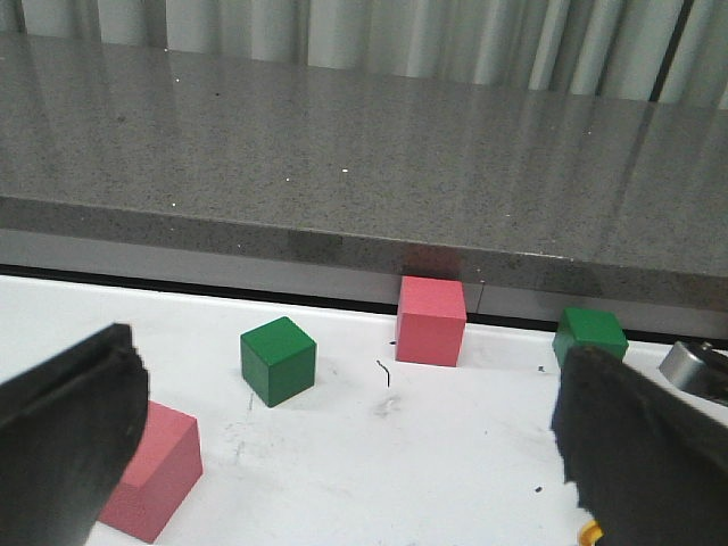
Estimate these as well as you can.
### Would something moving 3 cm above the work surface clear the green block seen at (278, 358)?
no

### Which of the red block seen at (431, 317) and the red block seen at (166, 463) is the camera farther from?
the red block seen at (431, 317)

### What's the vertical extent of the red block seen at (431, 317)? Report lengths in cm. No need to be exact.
6 cm

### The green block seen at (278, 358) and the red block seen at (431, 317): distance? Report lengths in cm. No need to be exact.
14 cm

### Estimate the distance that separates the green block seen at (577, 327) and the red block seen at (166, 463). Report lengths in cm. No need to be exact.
37 cm

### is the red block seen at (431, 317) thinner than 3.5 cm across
no

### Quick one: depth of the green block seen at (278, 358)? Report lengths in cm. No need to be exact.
46 cm

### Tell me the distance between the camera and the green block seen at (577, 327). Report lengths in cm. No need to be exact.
53 cm

